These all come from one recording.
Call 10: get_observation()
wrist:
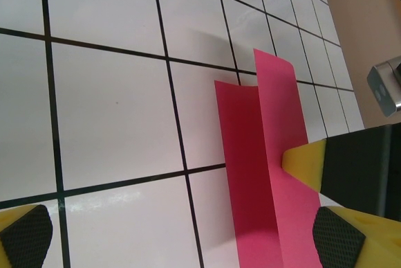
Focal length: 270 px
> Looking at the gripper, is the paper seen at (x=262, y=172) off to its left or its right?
right
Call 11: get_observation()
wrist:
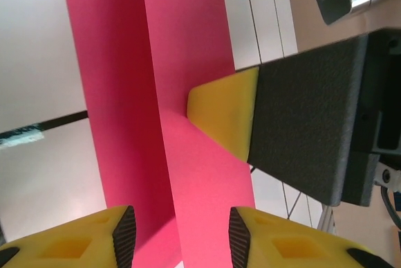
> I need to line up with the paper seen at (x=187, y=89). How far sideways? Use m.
0.002 metres to the right
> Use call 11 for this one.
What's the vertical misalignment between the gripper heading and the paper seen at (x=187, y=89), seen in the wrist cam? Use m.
0.026 metres up
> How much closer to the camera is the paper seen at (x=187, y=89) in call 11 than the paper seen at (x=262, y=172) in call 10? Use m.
0.158 metres
